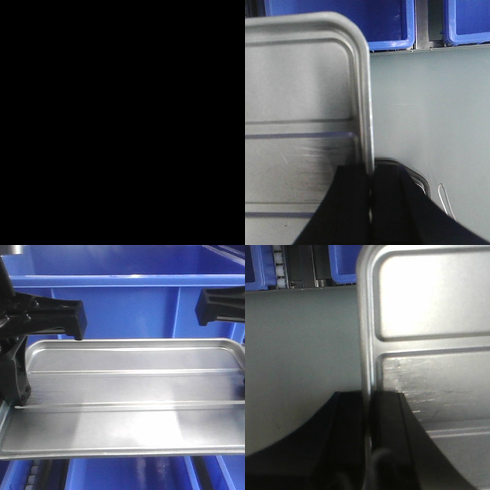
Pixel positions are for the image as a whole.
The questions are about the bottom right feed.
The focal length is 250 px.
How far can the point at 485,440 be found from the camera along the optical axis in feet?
0.46

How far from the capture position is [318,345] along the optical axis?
0.91m

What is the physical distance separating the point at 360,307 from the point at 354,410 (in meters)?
0.04

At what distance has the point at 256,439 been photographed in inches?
37.13

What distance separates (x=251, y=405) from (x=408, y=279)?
3.116ft

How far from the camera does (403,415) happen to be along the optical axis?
95 millimetres

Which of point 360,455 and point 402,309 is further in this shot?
point 402,309

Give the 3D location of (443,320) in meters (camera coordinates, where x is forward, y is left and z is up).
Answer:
(0.118, -0.035, 0.022)

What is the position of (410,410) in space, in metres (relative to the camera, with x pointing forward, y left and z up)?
(0.099, -0.017, -0.017)

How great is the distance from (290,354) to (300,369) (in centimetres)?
6.3

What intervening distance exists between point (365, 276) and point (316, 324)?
0.83 meters

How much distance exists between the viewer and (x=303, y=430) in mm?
81

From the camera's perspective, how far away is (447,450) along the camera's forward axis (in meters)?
0.14

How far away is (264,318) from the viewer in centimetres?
89.5

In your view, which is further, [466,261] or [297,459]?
[466,261]

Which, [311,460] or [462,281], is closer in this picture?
[311,460]

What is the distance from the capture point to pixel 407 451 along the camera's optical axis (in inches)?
2.89
